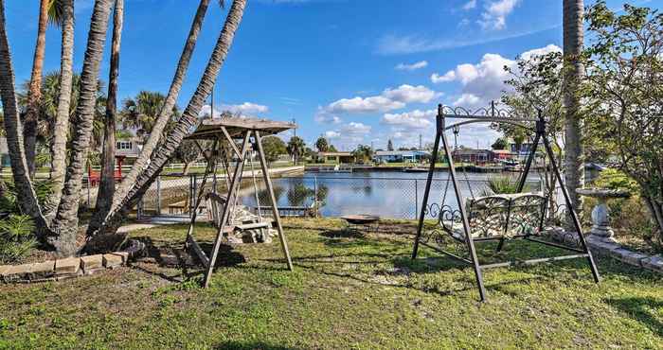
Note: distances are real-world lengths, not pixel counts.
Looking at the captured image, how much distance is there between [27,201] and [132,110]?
2544 centimetres

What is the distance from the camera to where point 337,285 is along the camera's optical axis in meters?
3.78

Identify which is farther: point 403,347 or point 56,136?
point 56,136

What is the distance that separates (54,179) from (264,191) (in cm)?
1368

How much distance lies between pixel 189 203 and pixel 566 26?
31.1ft

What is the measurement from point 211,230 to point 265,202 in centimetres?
744

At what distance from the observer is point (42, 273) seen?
388 cm

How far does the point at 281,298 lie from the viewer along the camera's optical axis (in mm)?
3393

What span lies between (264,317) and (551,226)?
5777mm

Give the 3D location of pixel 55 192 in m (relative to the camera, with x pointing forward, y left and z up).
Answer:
(4.76, 3.91, -0.25)

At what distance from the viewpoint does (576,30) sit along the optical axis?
5.95m

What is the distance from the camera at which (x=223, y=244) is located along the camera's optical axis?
573 centimetres

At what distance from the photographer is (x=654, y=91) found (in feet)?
14.1

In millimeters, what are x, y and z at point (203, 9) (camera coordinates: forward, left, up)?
(5668, 2163, 2786)

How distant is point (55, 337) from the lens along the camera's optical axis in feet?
8.69

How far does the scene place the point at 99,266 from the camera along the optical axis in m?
4.24

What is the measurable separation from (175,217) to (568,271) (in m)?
8.26

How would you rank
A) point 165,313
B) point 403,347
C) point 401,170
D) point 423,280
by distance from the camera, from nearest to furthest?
point 403,347, point 165,313, point 423,280, point 401,170

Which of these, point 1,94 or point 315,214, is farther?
point 315,214

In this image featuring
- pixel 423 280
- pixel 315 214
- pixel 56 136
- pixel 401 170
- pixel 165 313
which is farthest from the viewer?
pixel 401 170

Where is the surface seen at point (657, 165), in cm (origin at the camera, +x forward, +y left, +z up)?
(438, -425, 13)

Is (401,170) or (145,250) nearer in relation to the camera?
(145,250)

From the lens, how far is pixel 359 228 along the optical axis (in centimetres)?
721
